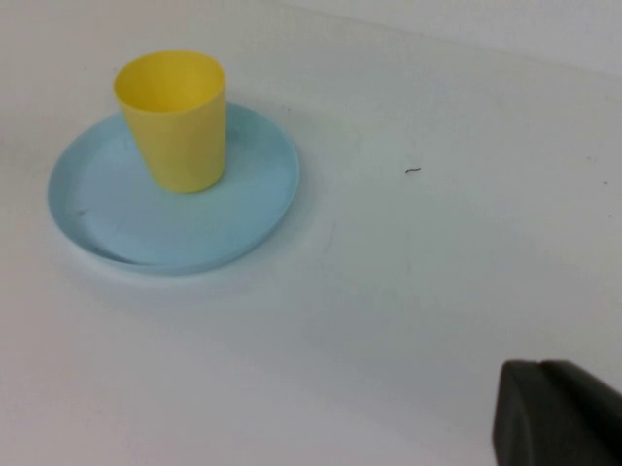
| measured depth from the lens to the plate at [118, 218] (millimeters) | 440 |
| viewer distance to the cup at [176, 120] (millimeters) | 387 |
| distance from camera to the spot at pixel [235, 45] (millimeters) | 590 |
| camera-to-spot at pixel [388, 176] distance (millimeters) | 467 |
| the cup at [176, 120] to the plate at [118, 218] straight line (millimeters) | 99 |
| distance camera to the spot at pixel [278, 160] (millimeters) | 475 |
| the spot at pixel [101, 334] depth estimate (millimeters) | 379 |
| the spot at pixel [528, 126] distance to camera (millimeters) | 501 |
